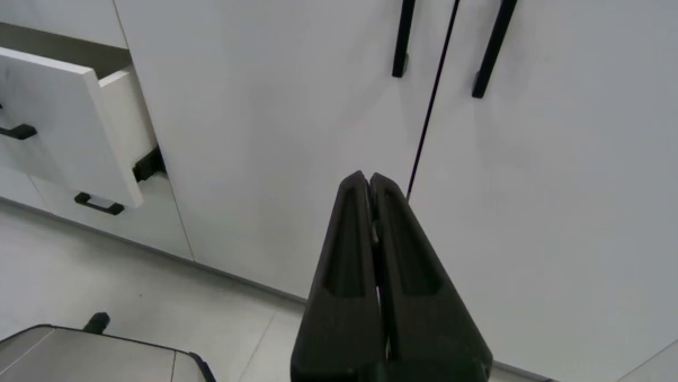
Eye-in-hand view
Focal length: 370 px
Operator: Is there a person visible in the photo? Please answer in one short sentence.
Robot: No, there is no person visible in the photo.
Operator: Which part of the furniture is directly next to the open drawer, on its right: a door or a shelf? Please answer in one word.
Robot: Door
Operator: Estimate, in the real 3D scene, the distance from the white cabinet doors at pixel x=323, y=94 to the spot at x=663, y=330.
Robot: Estimated: 22.2 inches.
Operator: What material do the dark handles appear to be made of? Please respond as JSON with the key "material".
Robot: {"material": "metal"}
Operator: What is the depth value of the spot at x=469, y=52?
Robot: I'd say 13.8 inches.
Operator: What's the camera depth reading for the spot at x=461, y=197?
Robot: It's 18.1 inches away.
